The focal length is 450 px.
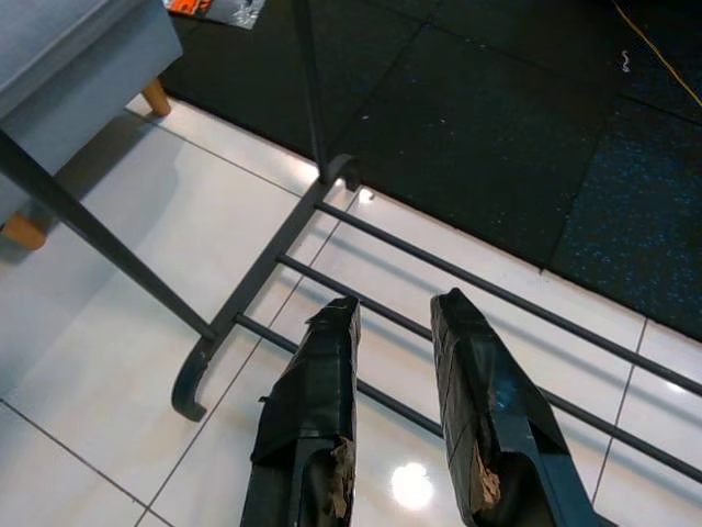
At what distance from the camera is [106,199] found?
83.3 cm

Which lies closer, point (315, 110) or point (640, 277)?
point (315, 110)

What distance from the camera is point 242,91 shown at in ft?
2.865

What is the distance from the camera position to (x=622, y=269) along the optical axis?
0.707m

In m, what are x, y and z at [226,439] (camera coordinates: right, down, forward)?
(-0.185, 0.264, 0.640)

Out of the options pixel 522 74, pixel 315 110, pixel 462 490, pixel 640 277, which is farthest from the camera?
pixel 522 74

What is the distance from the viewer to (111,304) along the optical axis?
2.442 ft

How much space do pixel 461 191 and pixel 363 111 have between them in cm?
24.4

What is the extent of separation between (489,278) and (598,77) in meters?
0.487

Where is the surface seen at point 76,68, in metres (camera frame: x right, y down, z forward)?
(-0.390, -0.265, 0.616)

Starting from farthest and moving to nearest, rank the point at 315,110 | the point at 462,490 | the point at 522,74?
the point at 522,74, the point at 315,110, the point at 462,490

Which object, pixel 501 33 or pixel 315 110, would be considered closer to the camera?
pixel 315 110

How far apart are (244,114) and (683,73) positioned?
87.2cm

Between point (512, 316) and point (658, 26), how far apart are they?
2.366 ft

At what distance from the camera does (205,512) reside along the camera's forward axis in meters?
0.602

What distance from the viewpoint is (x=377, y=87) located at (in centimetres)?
86.1

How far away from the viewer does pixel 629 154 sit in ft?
2.606

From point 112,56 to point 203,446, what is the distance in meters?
0.594

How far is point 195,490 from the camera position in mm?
614

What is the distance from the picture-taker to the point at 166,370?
68.8 centimetres

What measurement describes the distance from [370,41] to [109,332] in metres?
0.740

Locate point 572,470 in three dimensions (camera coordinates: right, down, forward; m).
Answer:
(0.032, 0.031, 0.065)
